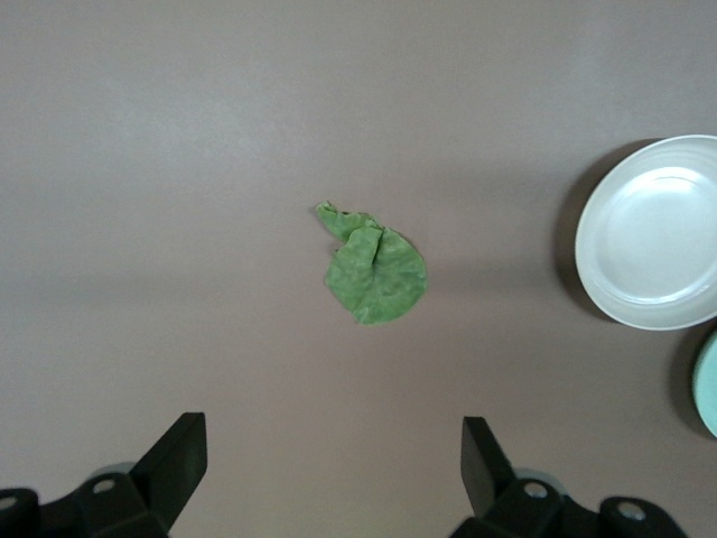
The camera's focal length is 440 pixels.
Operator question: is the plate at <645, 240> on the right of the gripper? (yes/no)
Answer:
yes
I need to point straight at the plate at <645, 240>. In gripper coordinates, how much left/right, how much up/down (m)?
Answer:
0.305 meters to the right and 0.072 meters up
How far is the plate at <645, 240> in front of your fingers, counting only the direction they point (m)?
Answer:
about 0.292 meters
